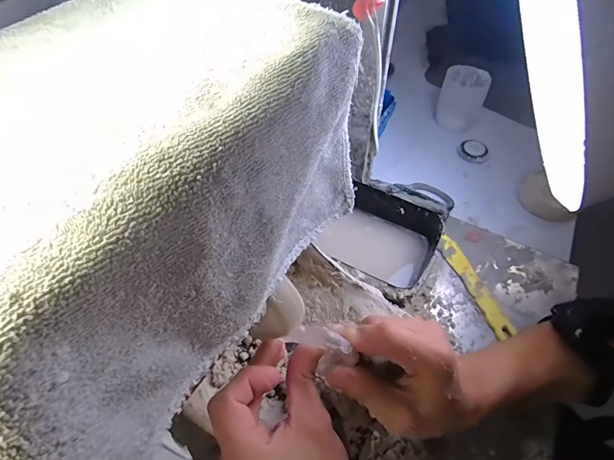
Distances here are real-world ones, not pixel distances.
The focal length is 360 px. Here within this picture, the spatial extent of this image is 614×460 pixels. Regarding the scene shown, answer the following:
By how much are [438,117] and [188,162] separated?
2.074ft

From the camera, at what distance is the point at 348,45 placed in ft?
0.487

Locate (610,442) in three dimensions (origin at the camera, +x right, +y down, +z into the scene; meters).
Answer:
(0.413, 0.288, 0.469)

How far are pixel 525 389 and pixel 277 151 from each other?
0.297m

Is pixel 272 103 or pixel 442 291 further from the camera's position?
pixel 442 291

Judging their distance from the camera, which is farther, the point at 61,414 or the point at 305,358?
the point at 305,358

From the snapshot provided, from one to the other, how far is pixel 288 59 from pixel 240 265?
3.12 inches

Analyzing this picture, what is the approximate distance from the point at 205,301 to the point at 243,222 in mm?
32

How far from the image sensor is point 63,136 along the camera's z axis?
0.139 m

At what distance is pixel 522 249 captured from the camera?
1.523 feet

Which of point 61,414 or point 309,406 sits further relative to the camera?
point 309,406

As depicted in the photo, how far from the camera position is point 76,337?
94 mm

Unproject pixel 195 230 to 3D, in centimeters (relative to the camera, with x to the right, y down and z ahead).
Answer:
(-3.3, 0.0, 11.0)

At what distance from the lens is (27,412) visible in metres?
0.084

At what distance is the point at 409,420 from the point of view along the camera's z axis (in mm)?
224

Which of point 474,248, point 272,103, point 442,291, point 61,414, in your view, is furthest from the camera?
point 474,248

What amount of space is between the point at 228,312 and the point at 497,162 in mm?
567

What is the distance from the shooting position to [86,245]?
92 mm

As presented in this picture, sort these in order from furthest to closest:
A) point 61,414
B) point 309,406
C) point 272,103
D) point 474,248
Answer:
1. point 474,248
2. point 309,406
3. point 272,103
4. point 61,414

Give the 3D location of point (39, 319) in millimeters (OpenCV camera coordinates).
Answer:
(-60, 20, 85)

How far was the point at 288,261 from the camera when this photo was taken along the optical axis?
0.191 metres

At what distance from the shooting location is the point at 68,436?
0.310 ft

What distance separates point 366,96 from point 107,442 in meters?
0.378
